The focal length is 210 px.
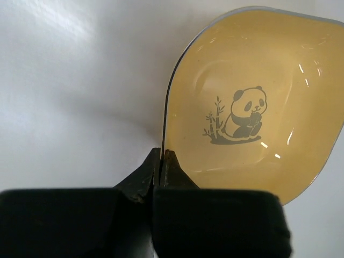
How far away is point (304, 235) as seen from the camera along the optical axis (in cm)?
28.2

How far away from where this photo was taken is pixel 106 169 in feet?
0.562

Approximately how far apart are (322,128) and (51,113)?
0.216m

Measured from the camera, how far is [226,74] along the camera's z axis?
0.517ft

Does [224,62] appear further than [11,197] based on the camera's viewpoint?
Yes

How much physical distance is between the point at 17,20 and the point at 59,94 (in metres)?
0.046

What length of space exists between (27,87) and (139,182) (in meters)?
0.105

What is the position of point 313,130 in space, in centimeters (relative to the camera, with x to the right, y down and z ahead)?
(12.5, -0.1, 18.4)

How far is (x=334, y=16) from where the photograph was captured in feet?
0.542

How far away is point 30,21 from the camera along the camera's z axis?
0.397 ft

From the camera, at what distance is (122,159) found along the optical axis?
0.560 ft

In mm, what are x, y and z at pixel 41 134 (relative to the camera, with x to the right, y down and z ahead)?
(-93, 3, 148)

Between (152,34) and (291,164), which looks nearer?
(152,34)

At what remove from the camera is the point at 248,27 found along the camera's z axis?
0.148 meters

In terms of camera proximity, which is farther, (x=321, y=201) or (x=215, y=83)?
(x=321, y=201)

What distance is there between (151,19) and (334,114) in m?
0.163

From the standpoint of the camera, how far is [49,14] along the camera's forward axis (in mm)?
122

